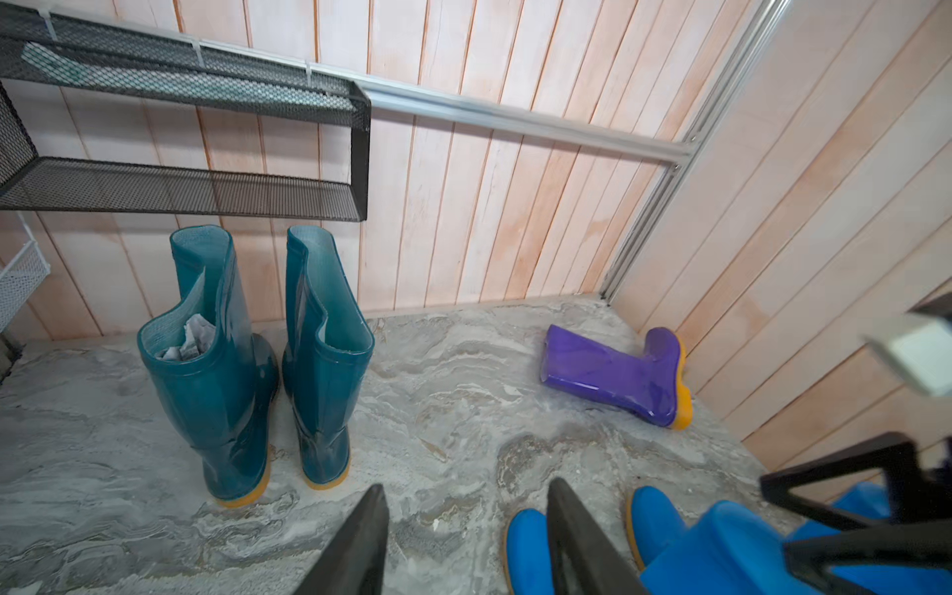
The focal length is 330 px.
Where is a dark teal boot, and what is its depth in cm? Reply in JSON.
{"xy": [328, 350], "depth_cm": 24.4}
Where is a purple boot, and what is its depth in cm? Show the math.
Position in the image: (590, 370)
Edge pixels: (543, 356), (681, 380)
Apparent size = sqrt((681 - 543)**2 + (380 - 356)**2) = 140 px
Real size ~ 26.3 cm
Distance = focal length * real size / apparent size = 330 * 26.3 / 140 = 62.0 cm
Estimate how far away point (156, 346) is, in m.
0.214
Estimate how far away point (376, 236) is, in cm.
59.3
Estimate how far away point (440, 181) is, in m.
0.583
